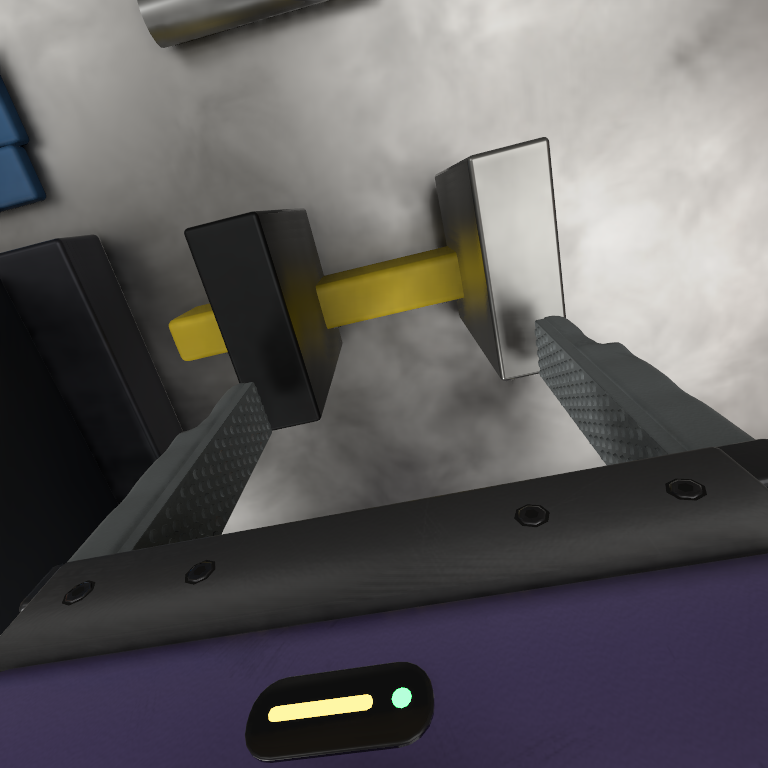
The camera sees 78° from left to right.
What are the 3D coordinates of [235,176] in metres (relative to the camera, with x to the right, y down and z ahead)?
(-0.089, -0.124, 0.281)

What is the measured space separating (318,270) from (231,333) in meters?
0.106

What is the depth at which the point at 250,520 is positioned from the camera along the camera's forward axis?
0.371 meters

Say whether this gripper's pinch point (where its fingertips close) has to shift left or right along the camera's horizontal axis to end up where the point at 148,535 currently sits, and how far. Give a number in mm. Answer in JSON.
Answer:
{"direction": "left", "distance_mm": 59}

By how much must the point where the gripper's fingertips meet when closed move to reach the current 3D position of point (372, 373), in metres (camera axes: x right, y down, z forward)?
(-0.013, -0.005, 0.141)

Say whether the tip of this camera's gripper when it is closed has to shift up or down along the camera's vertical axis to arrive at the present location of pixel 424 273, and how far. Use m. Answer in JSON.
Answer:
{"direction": "up", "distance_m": 0.059}

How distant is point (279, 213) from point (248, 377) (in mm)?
77

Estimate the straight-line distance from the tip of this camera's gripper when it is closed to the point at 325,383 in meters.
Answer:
0.058

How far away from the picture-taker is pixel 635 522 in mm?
61

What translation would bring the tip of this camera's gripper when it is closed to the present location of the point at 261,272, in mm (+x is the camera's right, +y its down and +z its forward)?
(-53, -42, -2)

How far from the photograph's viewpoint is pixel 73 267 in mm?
263

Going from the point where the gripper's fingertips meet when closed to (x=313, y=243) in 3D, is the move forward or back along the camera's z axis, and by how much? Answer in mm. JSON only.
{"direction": "forward", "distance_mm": 101}

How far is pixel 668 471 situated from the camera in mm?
68

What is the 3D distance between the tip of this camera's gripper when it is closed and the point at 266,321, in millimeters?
58

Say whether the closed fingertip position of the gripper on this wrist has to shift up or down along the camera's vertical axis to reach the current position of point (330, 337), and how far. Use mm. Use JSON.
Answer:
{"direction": "up", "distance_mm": 25}

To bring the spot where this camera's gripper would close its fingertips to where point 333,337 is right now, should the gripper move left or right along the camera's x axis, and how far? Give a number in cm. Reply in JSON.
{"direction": "left", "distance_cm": 3.5}

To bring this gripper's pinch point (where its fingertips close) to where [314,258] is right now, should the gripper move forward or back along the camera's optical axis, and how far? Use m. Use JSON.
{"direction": "forward", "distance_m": 0.093}

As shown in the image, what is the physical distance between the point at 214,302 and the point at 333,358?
9.2 centimetres

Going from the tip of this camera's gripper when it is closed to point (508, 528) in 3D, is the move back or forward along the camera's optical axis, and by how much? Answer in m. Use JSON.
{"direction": "back", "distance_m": 0.121}

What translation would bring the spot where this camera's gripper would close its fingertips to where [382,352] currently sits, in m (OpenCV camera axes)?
(-0.006, -0.020, 0.135)
